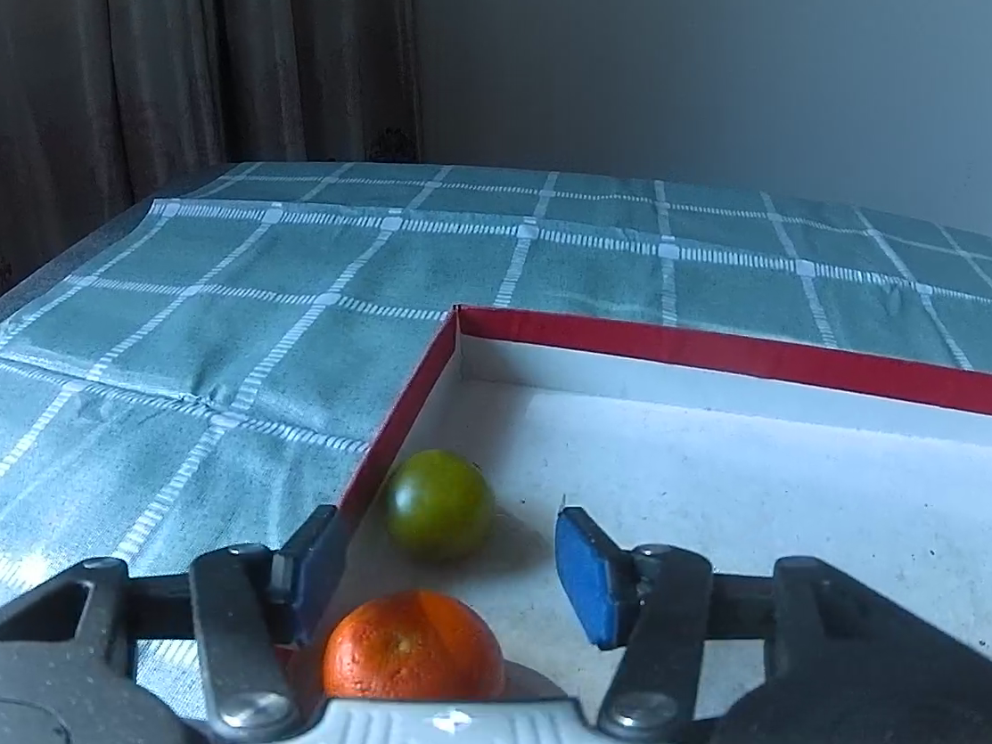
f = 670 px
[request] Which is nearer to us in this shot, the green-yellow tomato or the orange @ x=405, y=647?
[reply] the orange
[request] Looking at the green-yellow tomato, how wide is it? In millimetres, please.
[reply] 32 millimetres
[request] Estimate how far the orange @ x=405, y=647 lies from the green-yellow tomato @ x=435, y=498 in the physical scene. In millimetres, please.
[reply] 54 millimetres
